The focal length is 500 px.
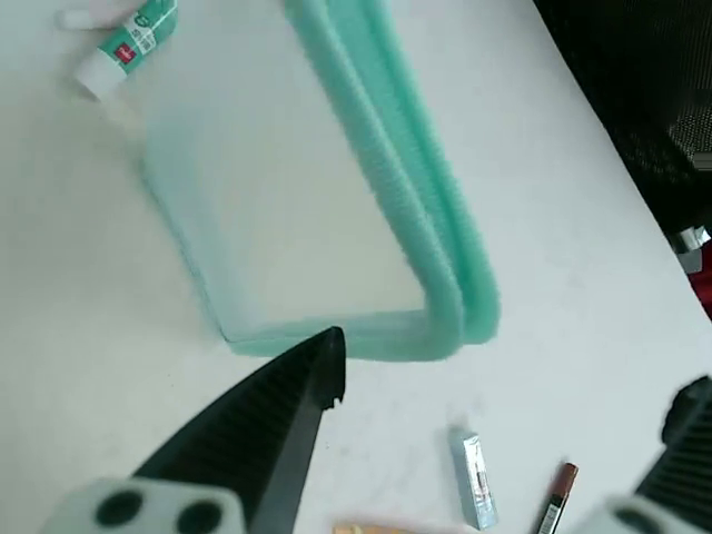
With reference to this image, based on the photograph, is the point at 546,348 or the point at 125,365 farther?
the point at 546,348

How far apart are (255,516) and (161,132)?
0.264 m

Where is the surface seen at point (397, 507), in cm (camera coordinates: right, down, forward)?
(1.9, 15.6, 32.8)

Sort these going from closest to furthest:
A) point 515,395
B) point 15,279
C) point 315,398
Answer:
1. point 315,398
2. point 15,279
3. point 515,395

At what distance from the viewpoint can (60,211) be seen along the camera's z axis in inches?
10.45

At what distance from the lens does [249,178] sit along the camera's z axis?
1.017 feet

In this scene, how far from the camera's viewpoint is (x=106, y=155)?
278mm

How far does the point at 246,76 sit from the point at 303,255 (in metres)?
0.117

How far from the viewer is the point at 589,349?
1.357ft

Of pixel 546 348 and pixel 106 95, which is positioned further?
pixel 546 348

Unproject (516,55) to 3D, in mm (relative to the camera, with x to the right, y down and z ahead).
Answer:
(121, -173, 411)

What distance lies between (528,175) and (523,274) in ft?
0.265

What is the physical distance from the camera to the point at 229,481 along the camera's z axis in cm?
8.4

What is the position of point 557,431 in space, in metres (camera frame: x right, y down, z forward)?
(0.148, 0.128, 0.392)

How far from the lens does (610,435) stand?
416 millimetres

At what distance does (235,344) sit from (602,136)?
0.360 metres

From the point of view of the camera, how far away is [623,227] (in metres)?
0.445

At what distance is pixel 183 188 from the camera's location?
0.293 m

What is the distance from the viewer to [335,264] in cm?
32.8

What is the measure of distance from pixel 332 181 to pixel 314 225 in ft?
0.107

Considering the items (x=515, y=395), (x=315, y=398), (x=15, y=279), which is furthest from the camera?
(x=515, y=395)

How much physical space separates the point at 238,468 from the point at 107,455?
8.55 inches

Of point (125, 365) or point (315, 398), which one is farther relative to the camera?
point (125, 365)
